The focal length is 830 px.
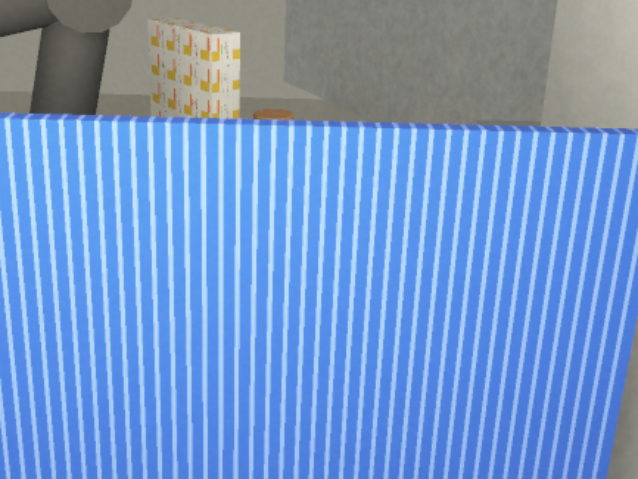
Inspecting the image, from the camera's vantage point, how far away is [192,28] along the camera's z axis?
132.5 centimetres

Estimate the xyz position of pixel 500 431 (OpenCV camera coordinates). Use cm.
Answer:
(18.6, 19.6, 86.7)

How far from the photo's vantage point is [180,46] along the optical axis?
4.418ft

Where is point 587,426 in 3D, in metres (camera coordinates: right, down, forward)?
(0.275, 0.191, 0.869)

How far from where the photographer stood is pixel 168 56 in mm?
1381

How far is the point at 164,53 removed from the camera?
1.389 metres

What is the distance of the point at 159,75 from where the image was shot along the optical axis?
141.6 cm

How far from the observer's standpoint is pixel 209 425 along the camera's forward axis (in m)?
0.849

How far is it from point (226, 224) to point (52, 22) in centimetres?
36.0

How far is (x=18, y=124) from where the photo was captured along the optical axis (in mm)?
718

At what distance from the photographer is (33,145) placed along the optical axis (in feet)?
2.381

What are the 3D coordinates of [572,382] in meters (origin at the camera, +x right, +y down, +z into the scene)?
(0.254, 0.143, 0.848)

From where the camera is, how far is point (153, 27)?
54.89 inches

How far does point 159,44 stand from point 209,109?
0.560ft
